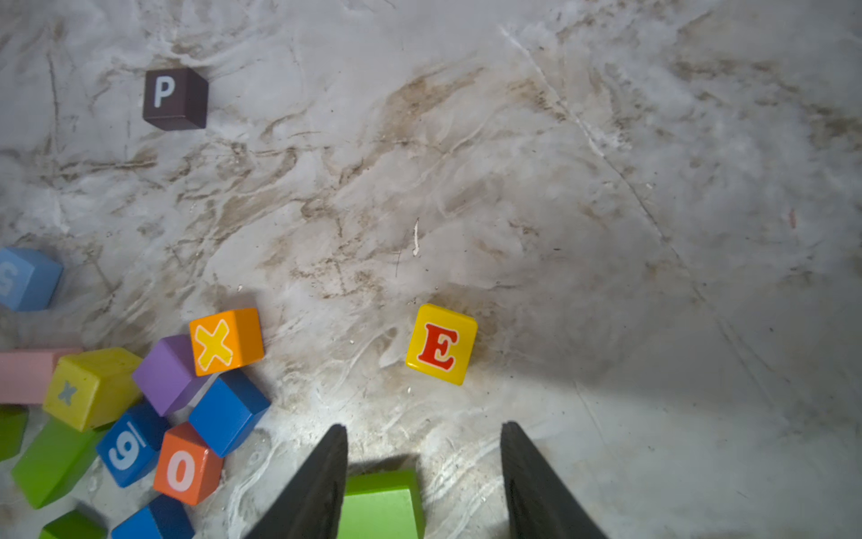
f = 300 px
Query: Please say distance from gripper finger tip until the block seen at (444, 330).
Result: 5 centimeters
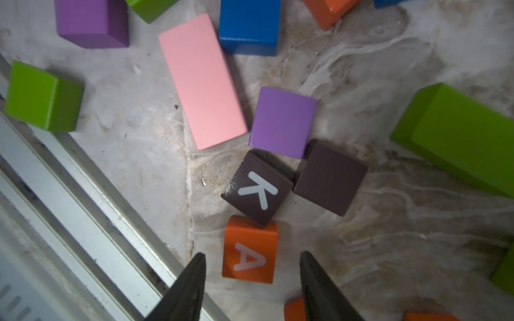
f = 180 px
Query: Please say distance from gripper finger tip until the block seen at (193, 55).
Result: 11 centimeters
